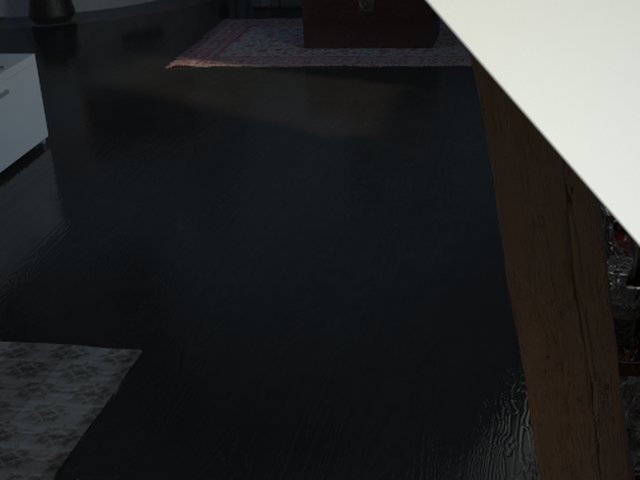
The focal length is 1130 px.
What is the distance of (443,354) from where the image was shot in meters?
3.91

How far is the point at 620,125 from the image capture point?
2.67 ft

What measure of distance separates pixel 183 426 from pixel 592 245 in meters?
2.13

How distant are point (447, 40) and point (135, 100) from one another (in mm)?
2352

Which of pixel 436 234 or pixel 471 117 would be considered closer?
pixel 436 234

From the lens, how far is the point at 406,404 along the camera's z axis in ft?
11.9

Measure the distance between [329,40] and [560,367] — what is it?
6440 millimetres

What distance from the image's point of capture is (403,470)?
3.28 metres

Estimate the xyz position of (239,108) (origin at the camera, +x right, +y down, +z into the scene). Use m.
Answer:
(-0.48, -0.79, 6.82)

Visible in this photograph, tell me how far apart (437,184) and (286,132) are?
3.96ft

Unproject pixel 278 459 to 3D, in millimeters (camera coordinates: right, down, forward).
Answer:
(-125, 662, 3374)

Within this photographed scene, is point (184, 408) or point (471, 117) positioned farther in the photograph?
point (471, 117)

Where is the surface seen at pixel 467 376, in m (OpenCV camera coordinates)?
(0.50, 0.46, 3.76)

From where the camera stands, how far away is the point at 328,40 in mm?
8033

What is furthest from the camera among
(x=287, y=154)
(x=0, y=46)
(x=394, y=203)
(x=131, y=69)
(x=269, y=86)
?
(x=0, y=46)

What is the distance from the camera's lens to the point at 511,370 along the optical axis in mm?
3785

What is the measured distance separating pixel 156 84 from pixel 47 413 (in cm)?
408

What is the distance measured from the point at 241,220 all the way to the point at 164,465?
1.95 meters

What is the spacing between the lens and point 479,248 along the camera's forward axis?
473 cm

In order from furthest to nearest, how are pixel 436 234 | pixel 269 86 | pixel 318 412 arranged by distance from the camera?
pixel 269 86 > pixel 436 234 > pixel 318 412

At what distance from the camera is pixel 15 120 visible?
602 cm

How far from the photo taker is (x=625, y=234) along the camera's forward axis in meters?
2.88

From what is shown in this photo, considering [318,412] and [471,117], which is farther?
[471,117]
